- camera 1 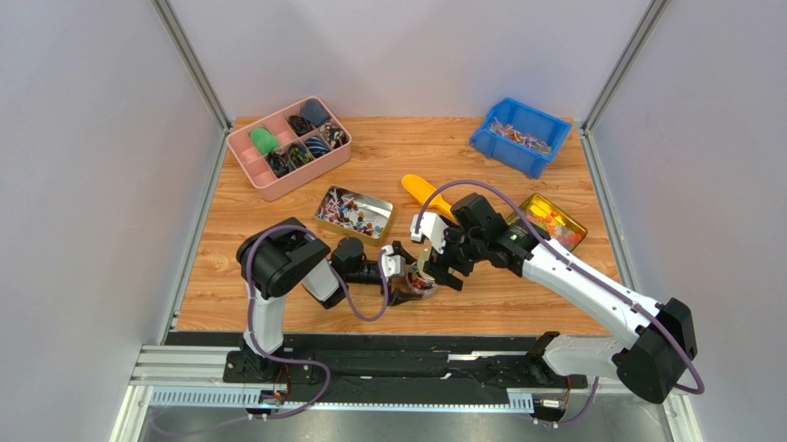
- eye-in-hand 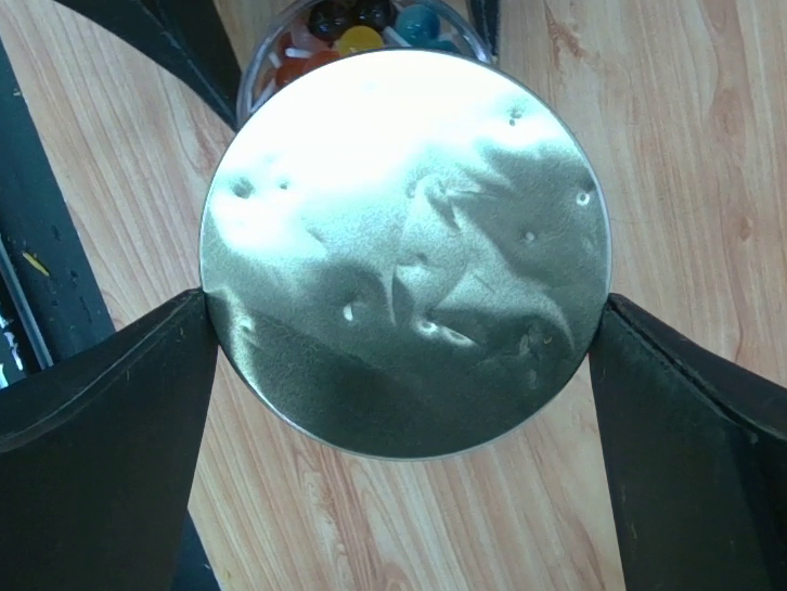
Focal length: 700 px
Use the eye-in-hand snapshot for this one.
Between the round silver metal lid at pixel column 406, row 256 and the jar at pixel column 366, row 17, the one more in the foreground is the round silver metal lid.
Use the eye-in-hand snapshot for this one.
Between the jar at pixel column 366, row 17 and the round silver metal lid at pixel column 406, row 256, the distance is 3.8 inches.
